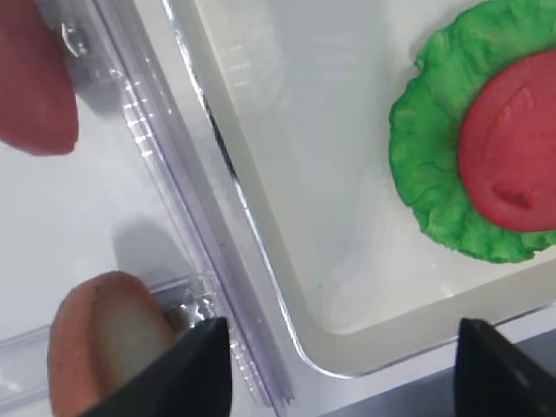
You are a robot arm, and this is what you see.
[request] what in-plane offset gets the end effector aligned with the green lettuce at pixel [503, 30] in the wrist cam view
No need to be exact.
[reply] 3 inches to the right and 2 inches up, roughly.
[request] Does the red tomato slice at pixel [550, 137] lie closer than 10 inches to the tips of the claw?
[reply] yep
[request] What is the depth gap between the gripper fingertips and the green lettuce at pixel [503, 30], along the approach direction only? No need to be exact.
[reply] Still 5 inches.
